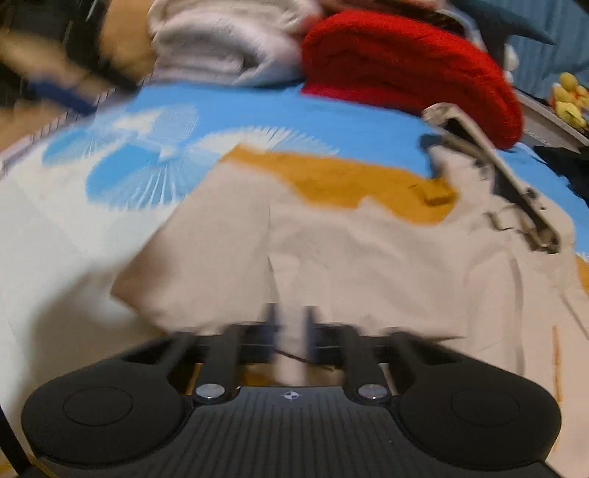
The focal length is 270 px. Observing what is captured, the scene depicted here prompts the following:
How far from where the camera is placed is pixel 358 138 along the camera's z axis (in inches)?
18.60

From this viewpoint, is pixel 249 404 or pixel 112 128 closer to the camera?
pixel 249 404

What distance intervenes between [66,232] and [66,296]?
114mm

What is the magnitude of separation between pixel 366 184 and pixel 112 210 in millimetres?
334

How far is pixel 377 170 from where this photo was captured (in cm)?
33.9

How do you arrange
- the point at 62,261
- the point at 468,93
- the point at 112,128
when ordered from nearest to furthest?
the point at 62,261
the point at 468,93
the point at 112,128

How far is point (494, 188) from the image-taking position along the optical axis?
330 millimetres

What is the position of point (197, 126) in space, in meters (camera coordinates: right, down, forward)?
(-0.190, -0.245, 0.492)

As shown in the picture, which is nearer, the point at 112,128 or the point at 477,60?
the point at 477,60

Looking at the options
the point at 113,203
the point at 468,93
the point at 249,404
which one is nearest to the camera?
the point at 249,404

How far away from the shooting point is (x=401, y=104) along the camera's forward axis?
1.830 ft

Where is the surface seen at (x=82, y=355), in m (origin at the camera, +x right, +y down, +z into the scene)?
(-0.193, 0.099, 0.183)

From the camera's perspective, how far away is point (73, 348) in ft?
0.610

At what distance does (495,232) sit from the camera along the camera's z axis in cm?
27.1

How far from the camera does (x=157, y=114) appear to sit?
55.1 cm

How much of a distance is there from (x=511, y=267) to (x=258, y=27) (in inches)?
29.81

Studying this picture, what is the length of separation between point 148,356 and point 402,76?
67.2 cm

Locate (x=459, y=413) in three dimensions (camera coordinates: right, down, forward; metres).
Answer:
(0.036, 0.036, 0.044)

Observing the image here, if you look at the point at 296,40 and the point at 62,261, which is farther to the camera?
the point at 296,40

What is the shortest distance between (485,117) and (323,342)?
0.656m

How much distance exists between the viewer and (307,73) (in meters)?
0.618

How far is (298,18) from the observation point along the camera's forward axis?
53.5cm

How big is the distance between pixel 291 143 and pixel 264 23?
1.499 ft
